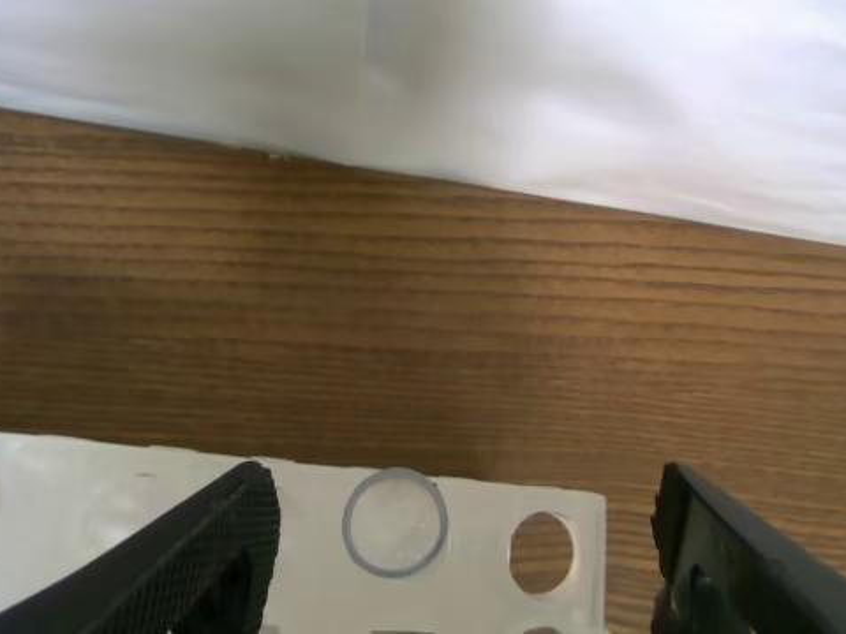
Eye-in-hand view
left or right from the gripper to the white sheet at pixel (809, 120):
right
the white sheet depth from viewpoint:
8.6 in
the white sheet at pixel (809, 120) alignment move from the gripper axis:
right 5.1 in / up 1.5 in
